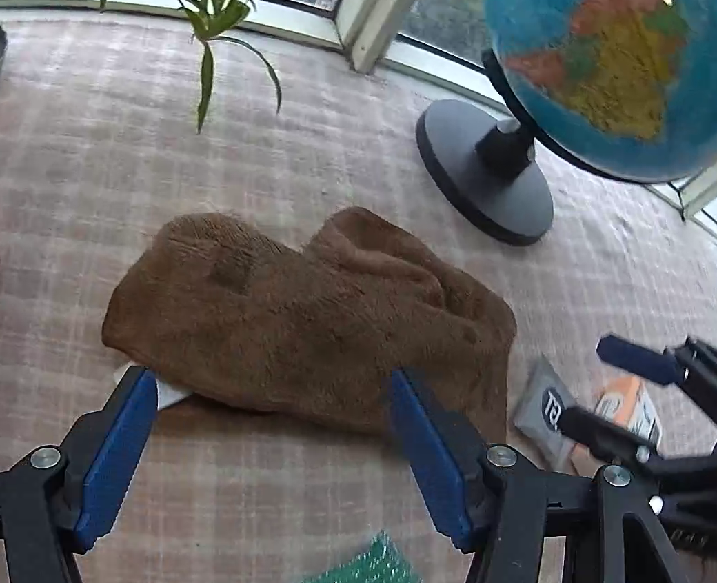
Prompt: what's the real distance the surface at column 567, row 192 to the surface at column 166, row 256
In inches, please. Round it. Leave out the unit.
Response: 19

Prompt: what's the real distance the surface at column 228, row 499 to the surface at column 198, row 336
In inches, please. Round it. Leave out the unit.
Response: 4

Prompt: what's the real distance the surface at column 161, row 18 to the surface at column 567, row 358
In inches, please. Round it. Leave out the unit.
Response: 20

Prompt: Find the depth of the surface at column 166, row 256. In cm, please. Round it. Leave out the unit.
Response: 18

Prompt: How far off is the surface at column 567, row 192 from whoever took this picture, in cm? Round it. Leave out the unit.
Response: 49

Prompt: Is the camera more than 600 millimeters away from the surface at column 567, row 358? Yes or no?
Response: No.

